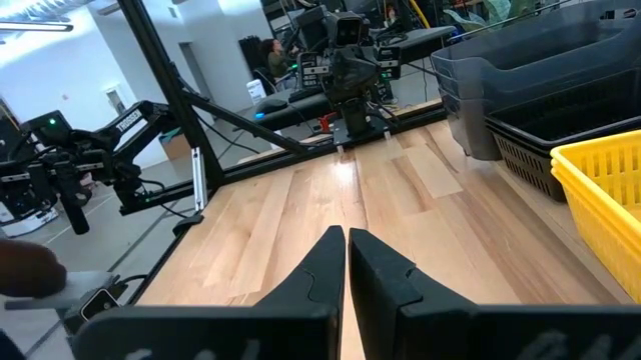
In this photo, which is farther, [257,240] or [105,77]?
[105,77]

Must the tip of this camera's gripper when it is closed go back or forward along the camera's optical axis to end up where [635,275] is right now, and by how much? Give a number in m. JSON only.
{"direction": "forward", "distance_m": 0.063}

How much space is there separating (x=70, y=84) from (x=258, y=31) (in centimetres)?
246.8

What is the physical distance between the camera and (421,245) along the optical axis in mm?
362

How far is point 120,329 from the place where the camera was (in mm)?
34

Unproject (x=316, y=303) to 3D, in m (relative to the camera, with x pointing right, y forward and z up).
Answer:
(0.000, 0.058, -0.022)

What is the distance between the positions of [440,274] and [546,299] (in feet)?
0.284

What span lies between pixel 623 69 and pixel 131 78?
4947 millimetres

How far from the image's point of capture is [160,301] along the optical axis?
434 mm

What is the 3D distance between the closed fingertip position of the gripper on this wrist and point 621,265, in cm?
18.4

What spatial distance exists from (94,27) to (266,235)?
4.812m

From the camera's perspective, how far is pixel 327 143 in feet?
2.500

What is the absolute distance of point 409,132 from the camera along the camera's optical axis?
0.704 metres

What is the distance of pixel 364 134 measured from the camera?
72.2cm

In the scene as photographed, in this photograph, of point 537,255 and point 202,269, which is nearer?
point 537,255

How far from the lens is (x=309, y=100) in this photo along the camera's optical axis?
109.2cm

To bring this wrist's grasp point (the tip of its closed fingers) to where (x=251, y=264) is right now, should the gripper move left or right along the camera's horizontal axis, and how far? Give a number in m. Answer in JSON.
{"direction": "left", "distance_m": 0.102}

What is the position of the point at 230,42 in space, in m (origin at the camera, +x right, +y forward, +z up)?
(-1.219, 4.453, 1.920)

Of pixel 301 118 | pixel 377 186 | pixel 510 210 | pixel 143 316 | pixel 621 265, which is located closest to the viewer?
pixel 143 316

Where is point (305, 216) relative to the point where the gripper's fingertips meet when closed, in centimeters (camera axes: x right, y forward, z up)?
(-3.1, 40.3, -3.7)

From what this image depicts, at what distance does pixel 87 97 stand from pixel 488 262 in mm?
5074

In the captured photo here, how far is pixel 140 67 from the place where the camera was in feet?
14.092

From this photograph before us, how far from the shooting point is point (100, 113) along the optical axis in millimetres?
4209

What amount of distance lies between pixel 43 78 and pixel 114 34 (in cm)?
99.4

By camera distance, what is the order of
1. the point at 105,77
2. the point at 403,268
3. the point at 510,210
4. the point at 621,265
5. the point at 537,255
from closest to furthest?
the point at 403,268, the point at 621,265, the point at 537,255, the point at 510,210, the point at 105,77

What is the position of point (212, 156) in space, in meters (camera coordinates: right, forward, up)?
(-0.258, 0.785, 0.061)

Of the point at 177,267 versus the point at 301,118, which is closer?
the point at 177,267
